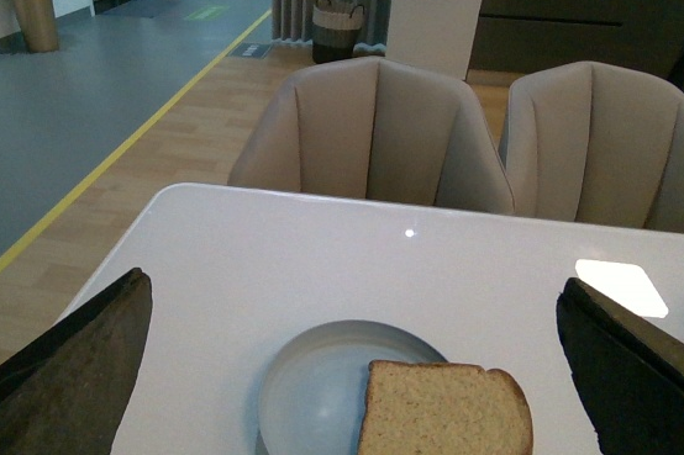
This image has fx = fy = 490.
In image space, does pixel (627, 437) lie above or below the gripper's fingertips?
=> below
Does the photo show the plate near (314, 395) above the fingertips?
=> no
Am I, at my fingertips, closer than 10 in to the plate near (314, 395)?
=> no
